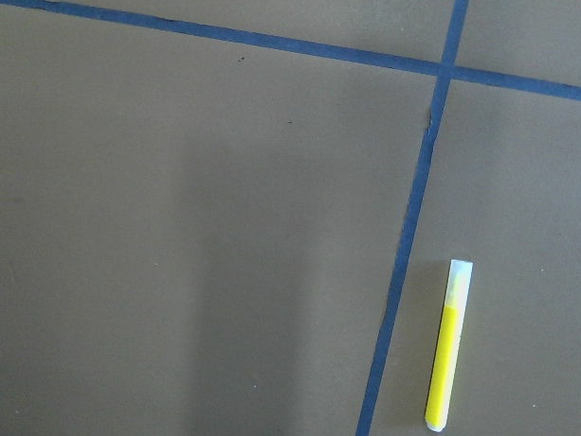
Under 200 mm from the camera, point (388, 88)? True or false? False.
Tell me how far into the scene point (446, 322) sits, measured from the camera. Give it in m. Approx. 0.340 m.
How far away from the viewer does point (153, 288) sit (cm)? Approx. 37.3 cm.
